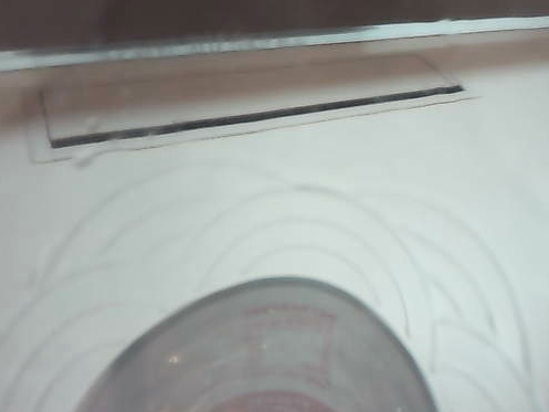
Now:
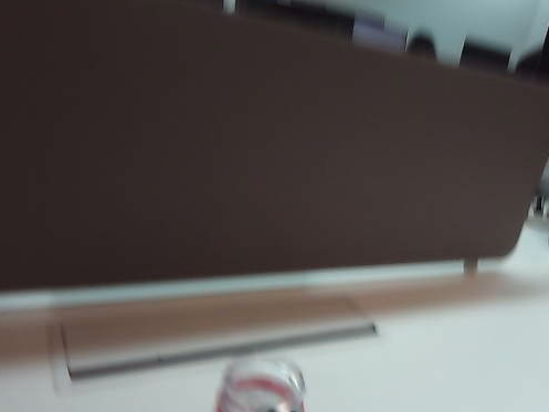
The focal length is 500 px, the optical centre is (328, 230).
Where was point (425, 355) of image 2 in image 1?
[526, 115]
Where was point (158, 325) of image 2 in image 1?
[167, 88]
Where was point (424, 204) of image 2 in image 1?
out of view
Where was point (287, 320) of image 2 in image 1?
[338, 81]
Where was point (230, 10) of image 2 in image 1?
out of view
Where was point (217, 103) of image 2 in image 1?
out of view
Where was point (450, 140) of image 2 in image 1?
out of view
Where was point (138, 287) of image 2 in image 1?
[137, 48]
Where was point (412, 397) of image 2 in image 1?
[517, 162]
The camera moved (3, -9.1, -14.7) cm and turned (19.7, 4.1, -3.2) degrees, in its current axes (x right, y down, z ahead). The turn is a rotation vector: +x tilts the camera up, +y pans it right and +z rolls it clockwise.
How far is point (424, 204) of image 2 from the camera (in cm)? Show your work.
Same point in image 1: out of view, so can't triangulate
Depth by eye ≈ 79.8 cm
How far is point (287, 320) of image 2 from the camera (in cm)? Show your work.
Same point in image 1: (338, 81)
Lens distortion: small
With the camera's turn undone = (338, 81) rotated by (-19.7, -4.1, 3.2) degrees = (305, 257)
Shift in y = 257 - 320 = -63 px
Pixels from centre = 257 - 230 = 27 px
Depth = (focal length × move down - pixels from centre × move ahead) / shift = (500 × (-9.1) - 27 × (-14.7)) / (-63) = (-4550 - (-396.9)) / (-63) = -4153.1 / (-63) = 65.9 cm
